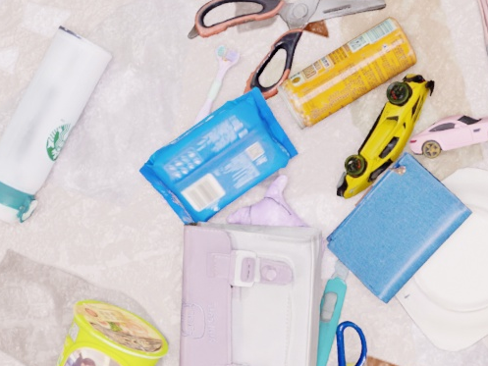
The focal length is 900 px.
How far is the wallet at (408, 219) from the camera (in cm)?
94.0
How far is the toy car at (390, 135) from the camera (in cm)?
95.3
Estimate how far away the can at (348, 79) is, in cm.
96.8
